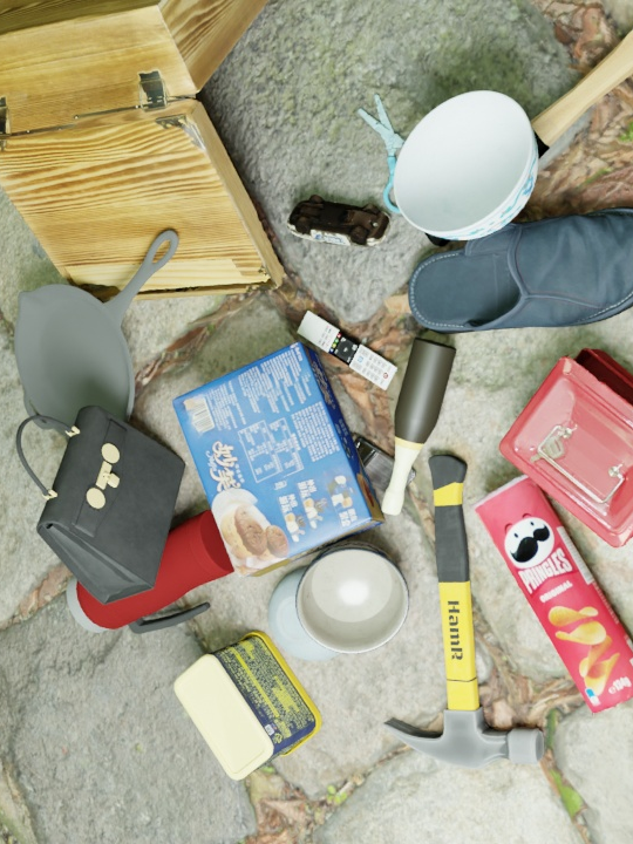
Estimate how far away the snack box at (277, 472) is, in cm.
113.1
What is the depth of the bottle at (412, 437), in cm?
111.1
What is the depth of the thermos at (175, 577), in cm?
123.2
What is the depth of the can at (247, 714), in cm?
117.4
